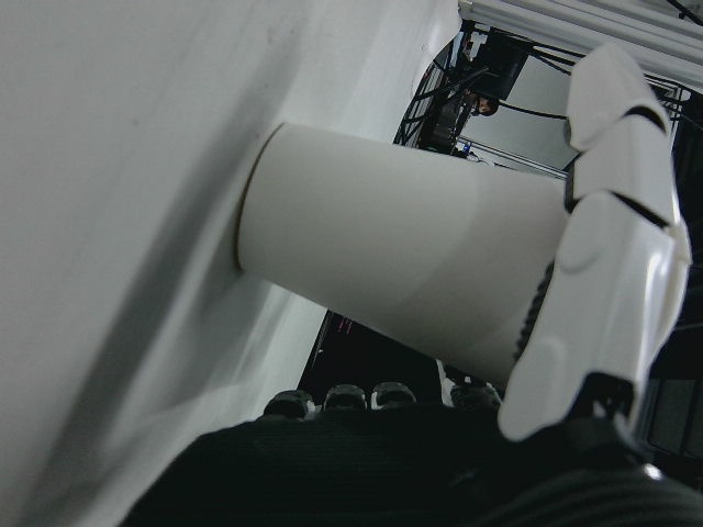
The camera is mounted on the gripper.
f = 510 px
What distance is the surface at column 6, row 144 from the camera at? About 6.2 cm.
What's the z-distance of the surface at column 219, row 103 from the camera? About 11.4 cm.
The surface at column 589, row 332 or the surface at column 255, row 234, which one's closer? The surface at column 589, row 332.
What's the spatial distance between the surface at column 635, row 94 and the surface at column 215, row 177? About 9.2 cm.
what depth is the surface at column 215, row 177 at About 12.7 cm.
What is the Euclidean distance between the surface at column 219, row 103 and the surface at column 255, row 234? About 4.6 cm.
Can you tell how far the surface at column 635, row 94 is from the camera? About 9.2 cm.
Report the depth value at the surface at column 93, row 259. About 8.9 cm.
